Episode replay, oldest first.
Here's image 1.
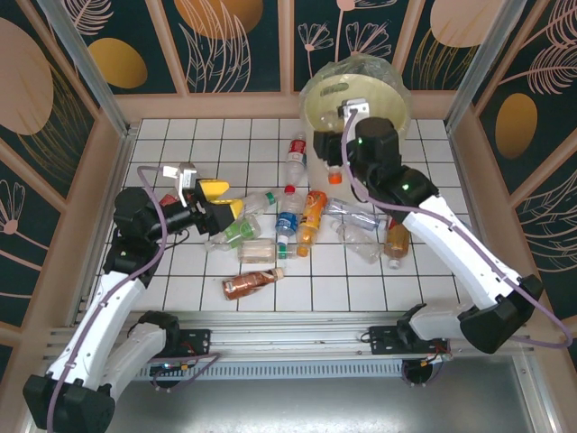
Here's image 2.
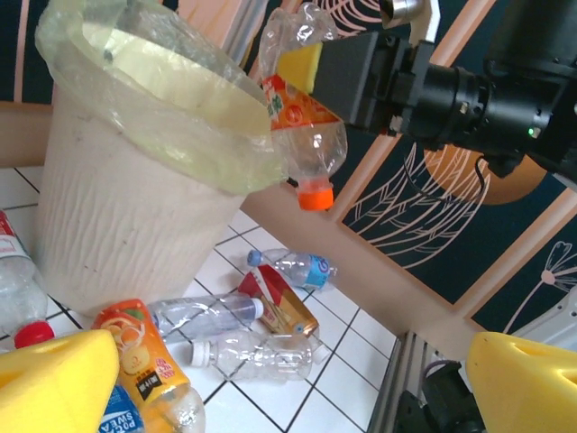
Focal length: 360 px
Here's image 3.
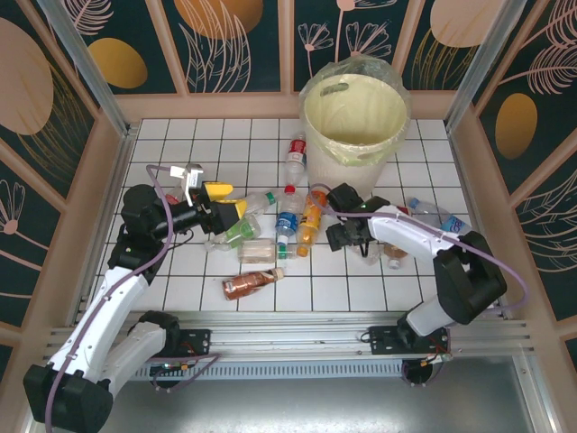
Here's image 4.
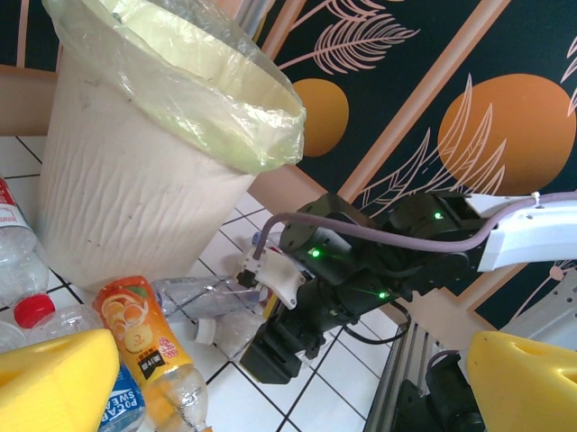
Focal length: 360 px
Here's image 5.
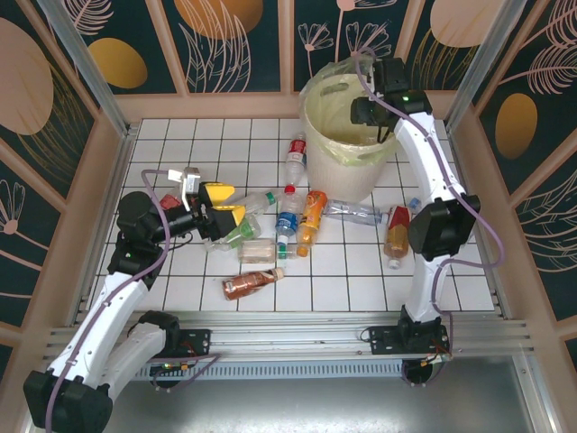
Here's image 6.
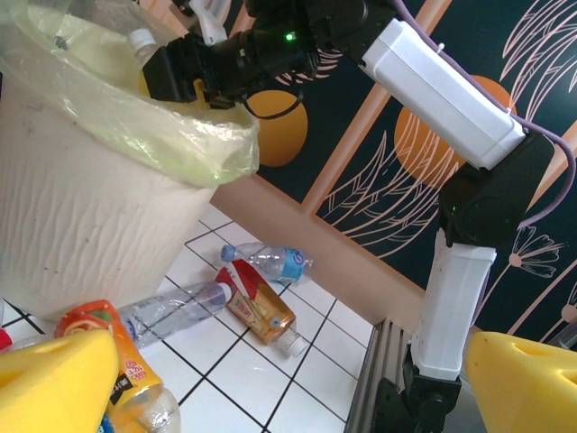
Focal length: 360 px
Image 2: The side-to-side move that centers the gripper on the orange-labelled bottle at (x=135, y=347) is 16.5 cm left.
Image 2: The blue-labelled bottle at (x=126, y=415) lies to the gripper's left.
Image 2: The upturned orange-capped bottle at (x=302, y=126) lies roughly 21.0 cm from the fingertips.
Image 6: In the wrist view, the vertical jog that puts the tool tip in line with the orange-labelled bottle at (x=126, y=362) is 21.9 cm down.
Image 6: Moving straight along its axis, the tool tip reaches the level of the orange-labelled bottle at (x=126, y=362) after 18.8 cm.
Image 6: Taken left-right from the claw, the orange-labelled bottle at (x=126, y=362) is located 16.5 cm left.
